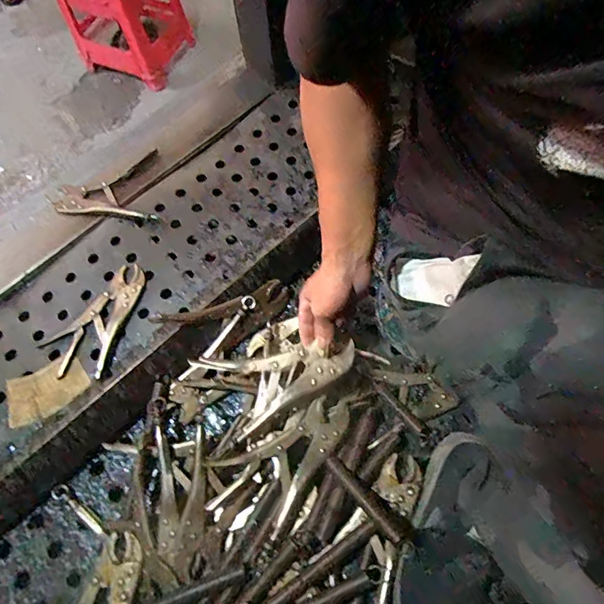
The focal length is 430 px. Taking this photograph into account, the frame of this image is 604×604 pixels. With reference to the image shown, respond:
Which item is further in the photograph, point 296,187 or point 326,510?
point 296,187

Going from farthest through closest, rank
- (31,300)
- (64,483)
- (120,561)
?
1. (31,300)
2. (64,483)
3. (120,561)

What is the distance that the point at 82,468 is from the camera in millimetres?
642

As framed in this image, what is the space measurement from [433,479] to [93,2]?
1.558 metres

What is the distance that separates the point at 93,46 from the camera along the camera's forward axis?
135.3 centimetres

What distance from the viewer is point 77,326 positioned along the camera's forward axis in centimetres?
72.6

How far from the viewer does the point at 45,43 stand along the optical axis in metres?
1.487

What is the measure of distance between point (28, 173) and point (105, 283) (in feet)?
2.488

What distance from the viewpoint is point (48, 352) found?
721 mm

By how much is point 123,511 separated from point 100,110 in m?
1.264

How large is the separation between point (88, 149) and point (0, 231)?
59.6 centimetres

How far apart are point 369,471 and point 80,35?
1.486m

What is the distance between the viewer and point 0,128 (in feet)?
4.341

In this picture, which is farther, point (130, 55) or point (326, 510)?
point (130, 55)

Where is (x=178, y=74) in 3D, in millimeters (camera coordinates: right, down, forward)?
(-405, -749, 1412)

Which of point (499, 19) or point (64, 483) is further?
point (64, 483)

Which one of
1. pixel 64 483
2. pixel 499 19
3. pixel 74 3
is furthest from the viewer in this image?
pixel 74 3

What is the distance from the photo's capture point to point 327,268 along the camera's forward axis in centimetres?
51.6

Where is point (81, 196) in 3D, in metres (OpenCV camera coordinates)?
(-0.413, -0.198, 0.805)

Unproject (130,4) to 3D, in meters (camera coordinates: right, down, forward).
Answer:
(-0.466, -0.807, 1.165)

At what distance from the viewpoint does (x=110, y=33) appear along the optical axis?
1351 mm

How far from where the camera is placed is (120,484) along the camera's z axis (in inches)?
25.12

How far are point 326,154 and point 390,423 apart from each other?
0.401 metres
